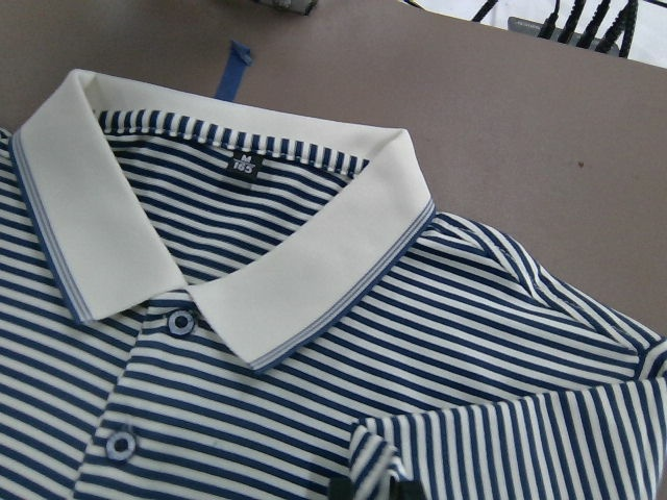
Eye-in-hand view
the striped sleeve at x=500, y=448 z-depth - 19.0 cm
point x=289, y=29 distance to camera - 26.0 cm
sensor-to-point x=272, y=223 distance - 21.8 cm
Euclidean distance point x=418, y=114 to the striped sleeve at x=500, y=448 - 16.3 cm
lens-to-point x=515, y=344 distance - 21.1 cm
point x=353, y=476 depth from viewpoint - 16.8 cm
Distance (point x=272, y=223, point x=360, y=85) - 9.2 cm
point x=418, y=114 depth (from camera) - 25.1 cm
